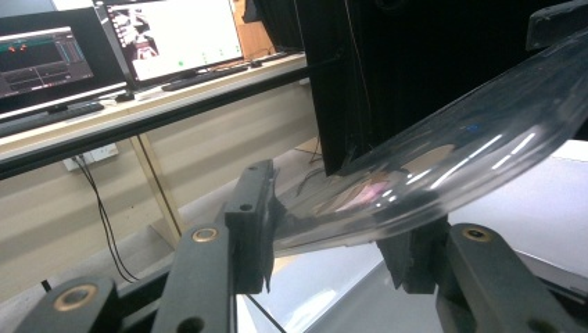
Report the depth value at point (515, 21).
I'd estimate 964 millimetres.

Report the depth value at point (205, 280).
I'd estimate 57 millimetres.

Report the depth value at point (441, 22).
I'd estimate 1141 millimetres.

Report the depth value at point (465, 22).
I'd estimate 1078 millimetres.

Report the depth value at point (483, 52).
I'd estimate 1071 millimetres.

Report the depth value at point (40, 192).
I'd estimate 1016 millimetres.

